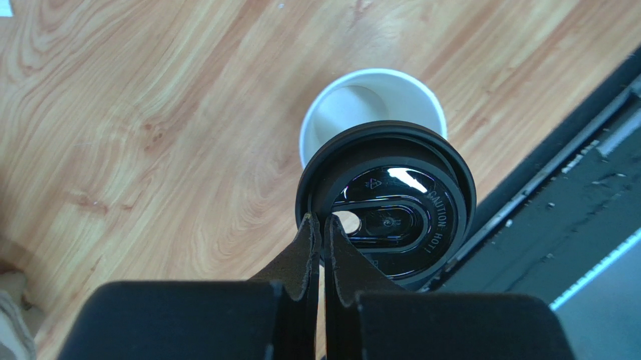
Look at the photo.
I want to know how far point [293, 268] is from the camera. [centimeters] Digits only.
8.6
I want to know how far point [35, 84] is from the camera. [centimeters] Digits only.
25.2
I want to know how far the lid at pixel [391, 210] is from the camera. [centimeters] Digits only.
15.1
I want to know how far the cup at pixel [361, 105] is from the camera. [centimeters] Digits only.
27.3
